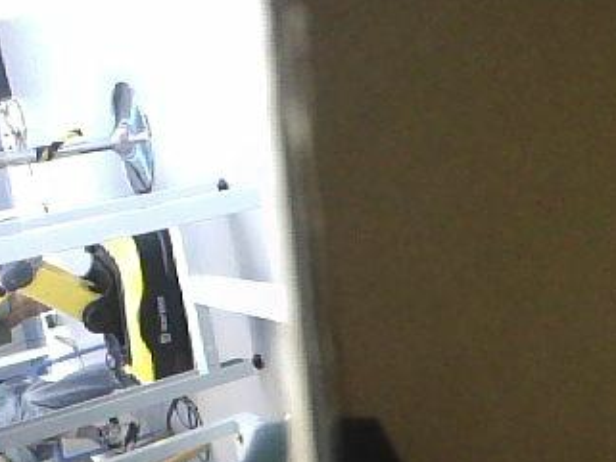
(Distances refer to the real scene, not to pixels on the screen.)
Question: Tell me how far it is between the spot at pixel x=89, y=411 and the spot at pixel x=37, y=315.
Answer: Approx. 81.6 cm.

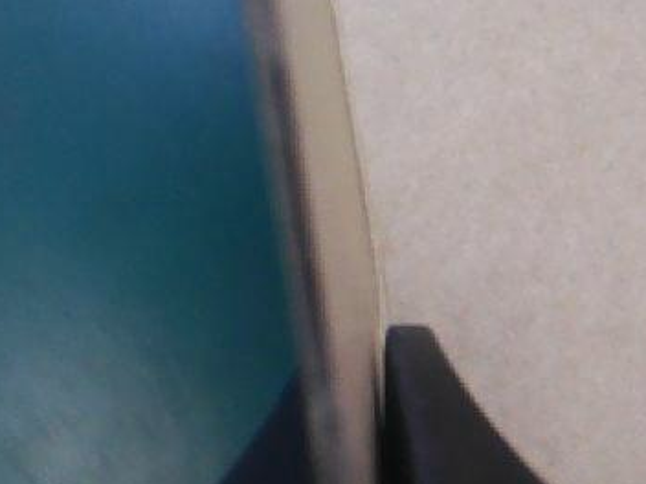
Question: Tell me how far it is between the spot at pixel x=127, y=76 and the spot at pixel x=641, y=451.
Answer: Approx. 15.5 cm.

